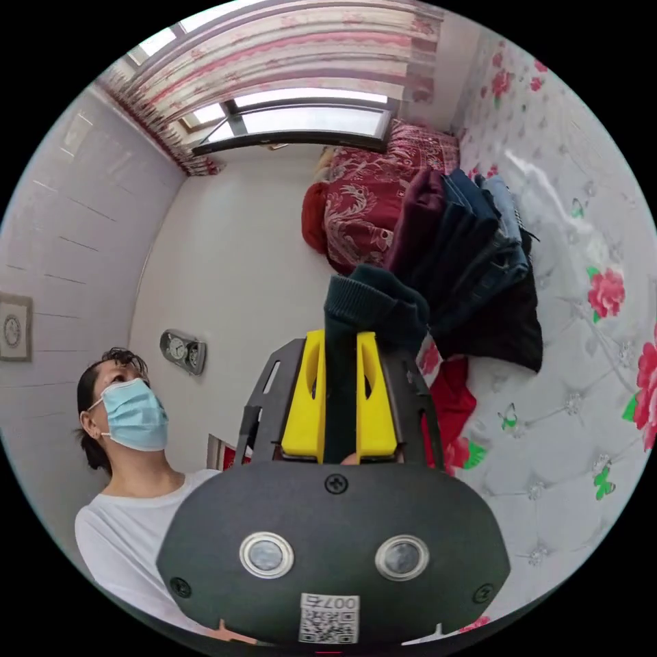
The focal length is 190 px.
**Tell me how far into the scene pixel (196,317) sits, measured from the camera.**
1707 millimetres

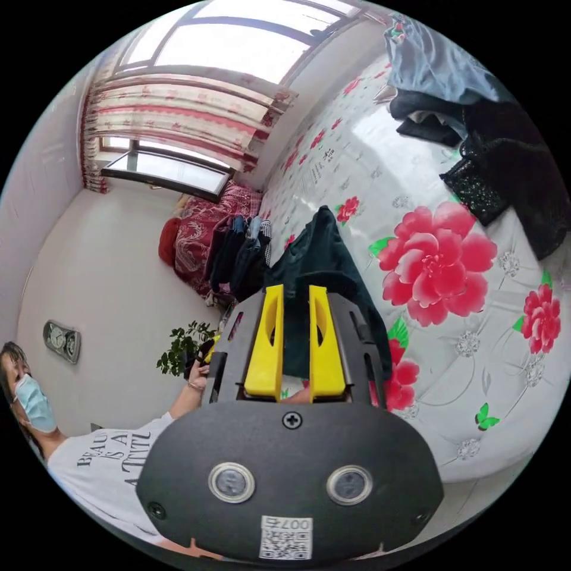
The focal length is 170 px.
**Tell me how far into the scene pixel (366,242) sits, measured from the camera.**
410 millimetres

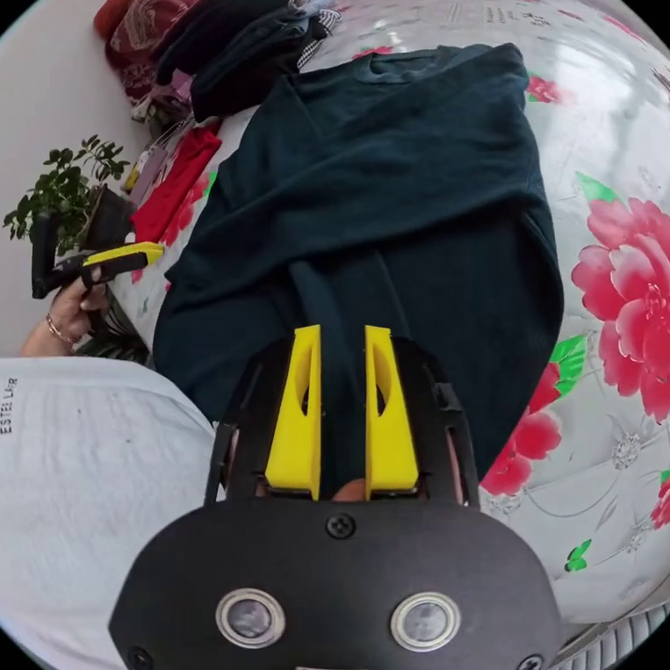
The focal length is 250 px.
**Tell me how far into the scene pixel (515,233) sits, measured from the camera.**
197 millimetres

